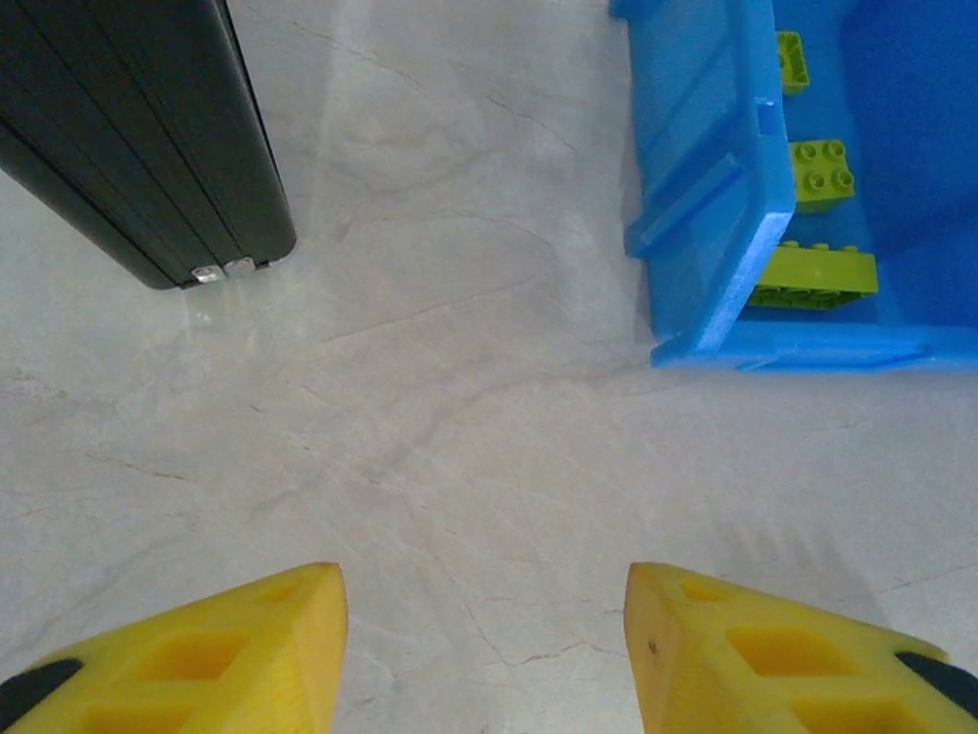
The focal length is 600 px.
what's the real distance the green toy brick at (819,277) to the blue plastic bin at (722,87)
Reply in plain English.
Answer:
Roughly 10.8 centimetres.
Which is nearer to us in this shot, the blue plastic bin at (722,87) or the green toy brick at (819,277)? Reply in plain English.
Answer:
The blue plastic bin is nearer.
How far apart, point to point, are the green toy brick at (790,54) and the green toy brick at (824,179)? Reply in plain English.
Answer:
About 7.8 centimetres.
